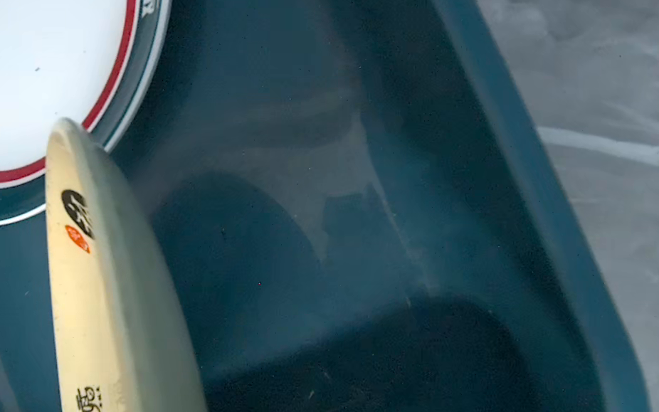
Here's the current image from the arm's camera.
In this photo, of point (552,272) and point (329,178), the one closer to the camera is point (552,272).
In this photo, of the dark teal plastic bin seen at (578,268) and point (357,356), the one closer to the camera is the dark teal plastic bin seen at (578,268).
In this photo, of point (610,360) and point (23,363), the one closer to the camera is point (610,360).
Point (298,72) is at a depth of 18.8 centimeters.
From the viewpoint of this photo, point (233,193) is 18.9 centimeters away.
